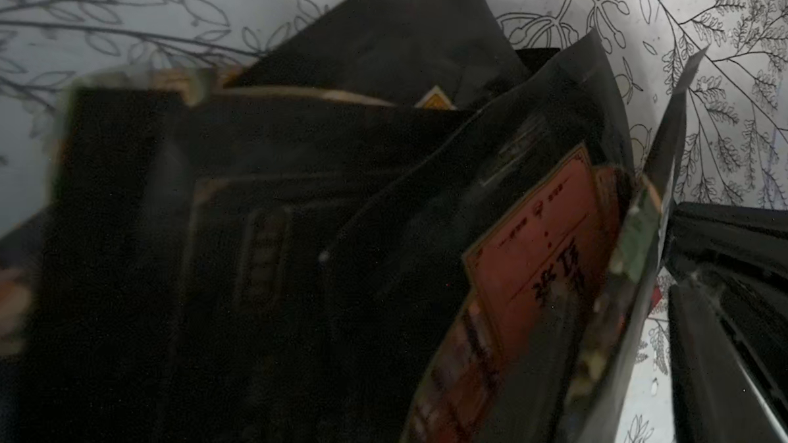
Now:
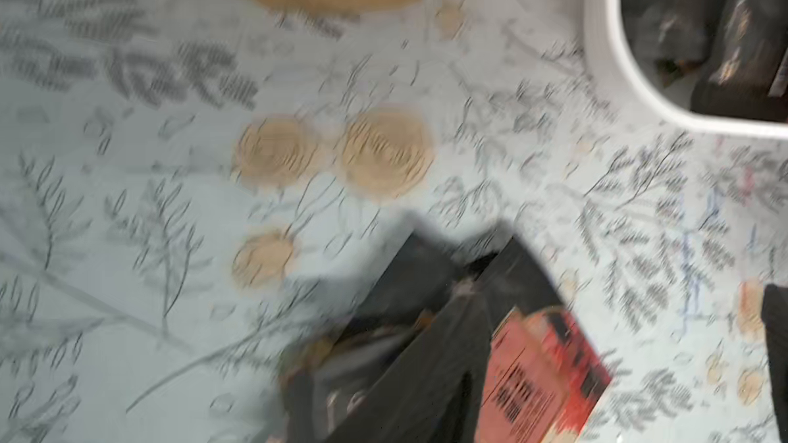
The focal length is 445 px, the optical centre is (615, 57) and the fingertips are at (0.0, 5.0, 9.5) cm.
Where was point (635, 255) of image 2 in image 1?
[720, 135]
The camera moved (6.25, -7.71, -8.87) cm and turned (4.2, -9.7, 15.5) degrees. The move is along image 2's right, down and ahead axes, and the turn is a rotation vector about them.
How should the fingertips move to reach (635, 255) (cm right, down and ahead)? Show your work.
Same point in image 1: (720, 135)
Lens distortion: small
With the camera's turn undone = (720, 135) rotated by (-4.2, 9.7, -15.5) degrees = (828, 131)
Parallax in x = 828 - 635 = 193 px
Pixels from centre = 828 - 615 = 213 px
Depth = (focal length * move right - pixels from centre * move ahead) / parallax = (445 * 6.25 - 213 * (-8.87)) / 193 = (2781.25 - (-1889.31)) / 193 = 4670.56 / 193 = 24.2 cm
Right of the camera ≈ 1.1 cm
Down from the camera ≈ 10.1 cm
Offset = (right, down, depth) - fingertips = (1.1, 10.1, 24.2) - (0.0, 5.0, 9.5) = (1.1, 5.1, 14.7) cm
Between the fingers? no
